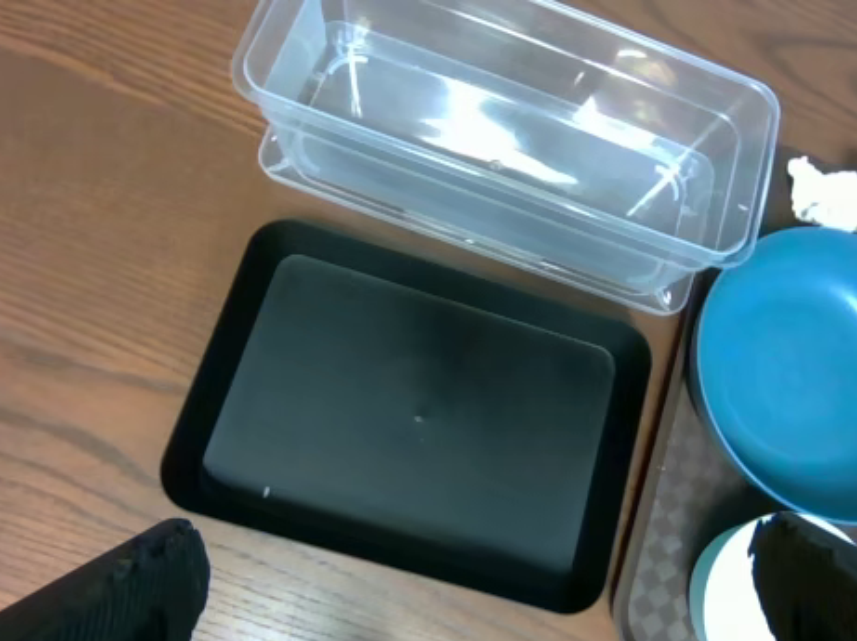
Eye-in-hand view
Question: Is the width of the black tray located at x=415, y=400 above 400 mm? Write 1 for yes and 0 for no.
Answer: 0

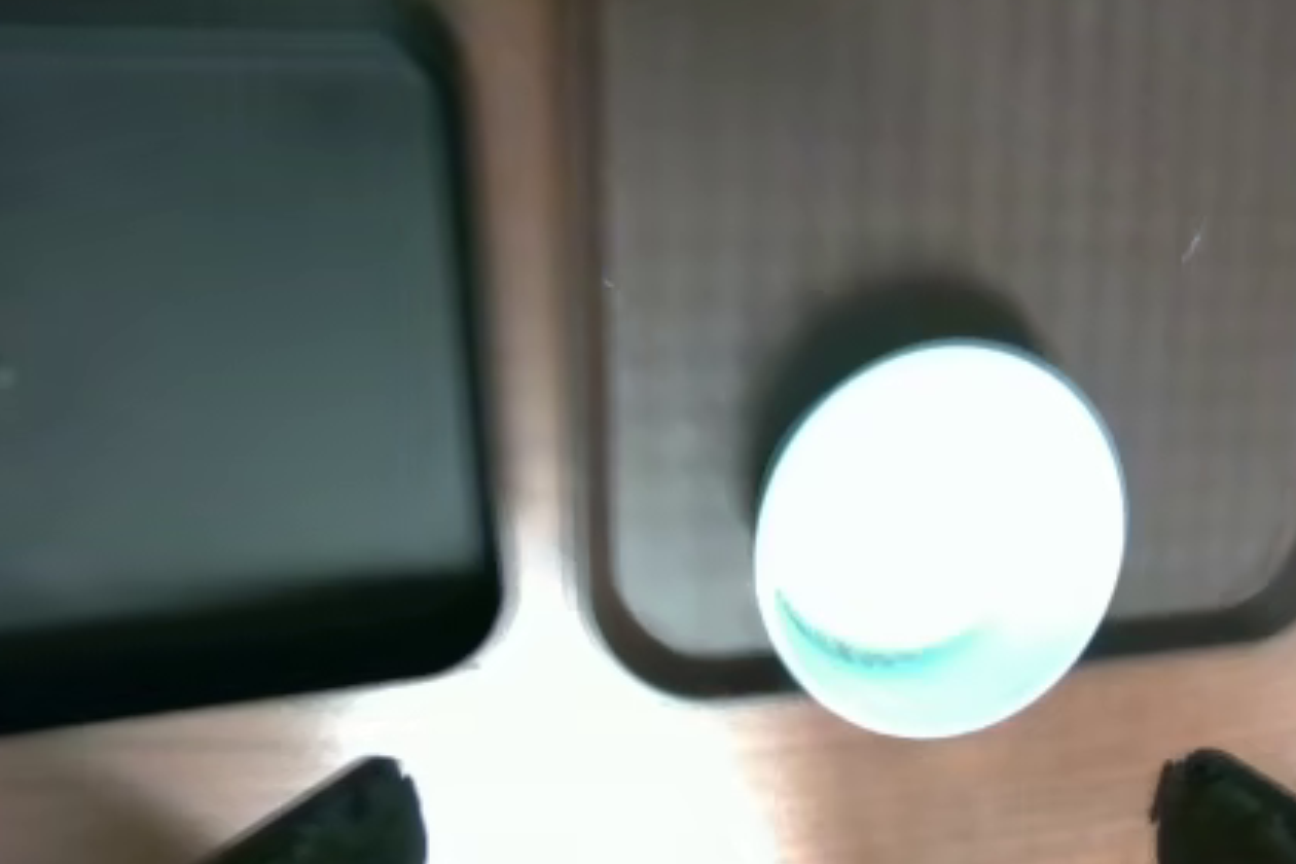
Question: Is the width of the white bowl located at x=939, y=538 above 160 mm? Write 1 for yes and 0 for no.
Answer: 0

